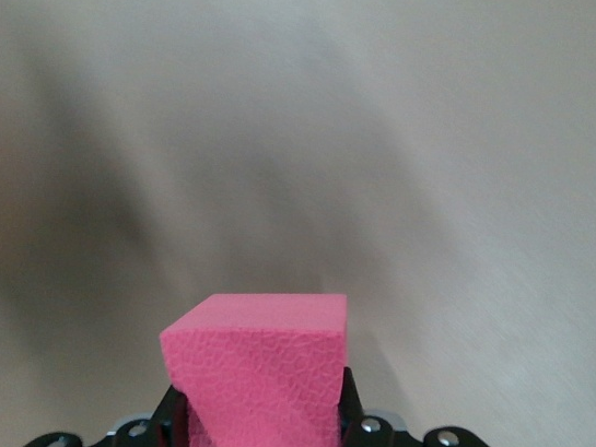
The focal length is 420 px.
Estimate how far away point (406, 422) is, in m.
0.220
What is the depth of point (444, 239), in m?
0.216
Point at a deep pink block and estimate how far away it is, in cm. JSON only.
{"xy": [255, 360], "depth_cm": 13.1}
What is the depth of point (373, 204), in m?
0.225
